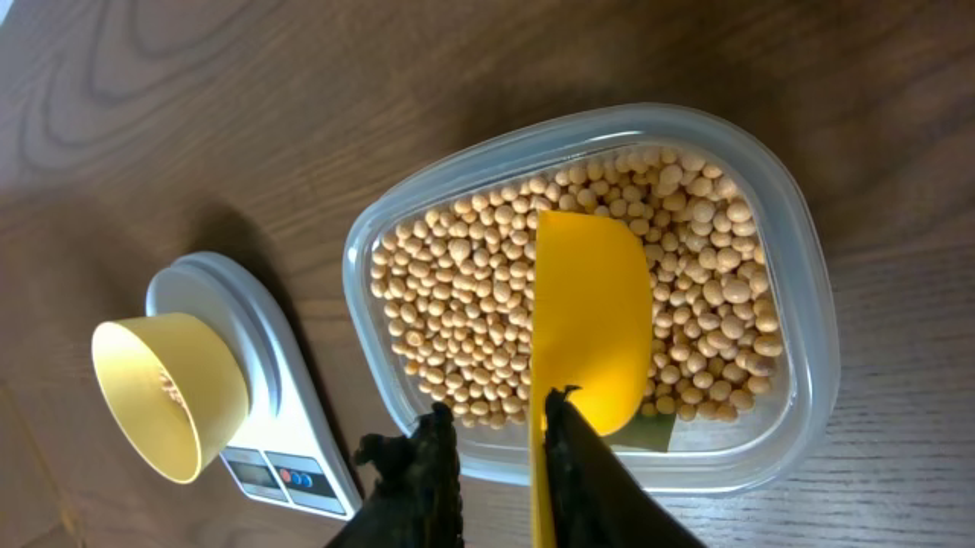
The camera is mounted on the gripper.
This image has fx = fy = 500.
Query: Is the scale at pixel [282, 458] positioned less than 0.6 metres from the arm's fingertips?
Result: Yes
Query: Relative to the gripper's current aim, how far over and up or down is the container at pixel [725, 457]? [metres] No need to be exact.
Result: Right 0.07 metres / down 0.04 metres
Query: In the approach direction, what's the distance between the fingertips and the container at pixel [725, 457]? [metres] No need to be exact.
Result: 0.04 metres
